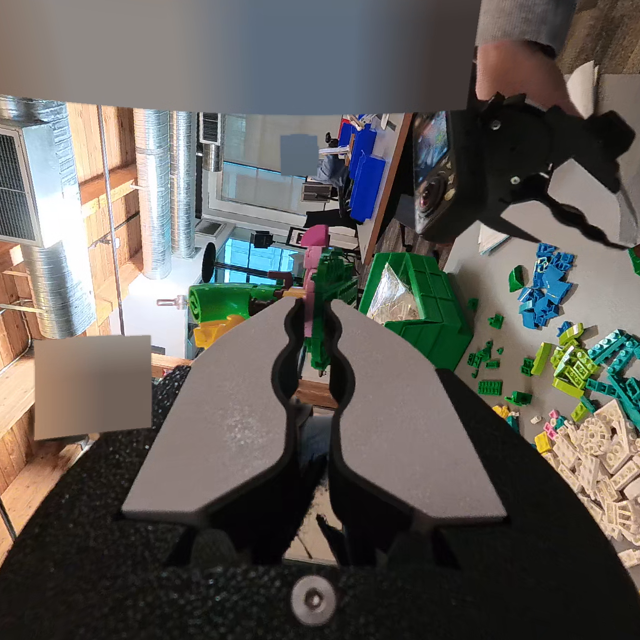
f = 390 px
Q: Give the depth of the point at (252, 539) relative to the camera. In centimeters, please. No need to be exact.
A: 7
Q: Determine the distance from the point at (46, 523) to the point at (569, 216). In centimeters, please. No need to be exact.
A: 35
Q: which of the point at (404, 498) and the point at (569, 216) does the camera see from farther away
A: point at (569, 216)
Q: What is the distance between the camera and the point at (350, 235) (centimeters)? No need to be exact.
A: 337
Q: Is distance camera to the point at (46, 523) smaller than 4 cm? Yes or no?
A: no
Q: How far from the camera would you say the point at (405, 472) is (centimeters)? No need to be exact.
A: 7
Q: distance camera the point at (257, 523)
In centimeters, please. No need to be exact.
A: 7
